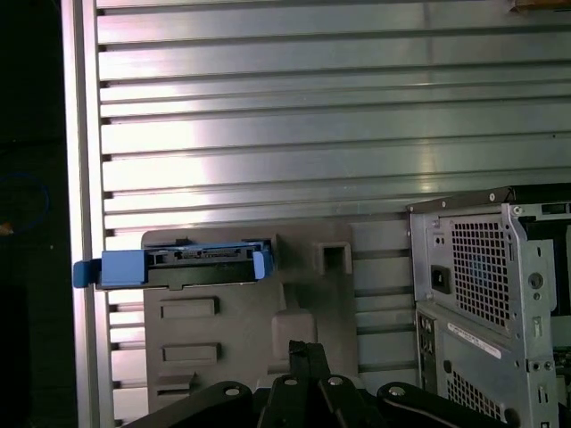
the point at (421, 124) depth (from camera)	15.0 inches
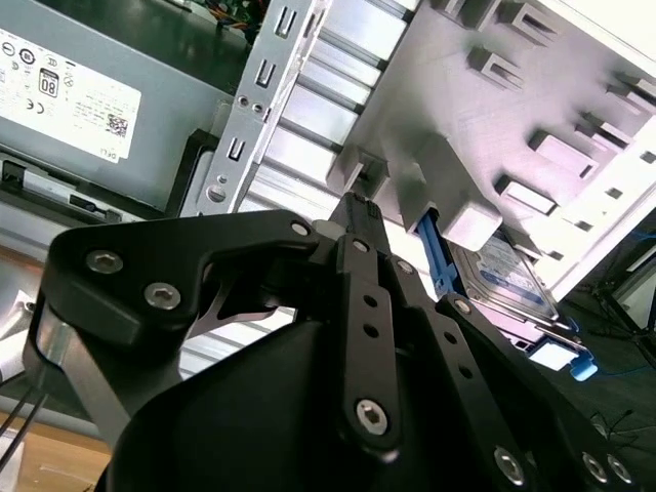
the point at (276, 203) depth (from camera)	15.7 inches
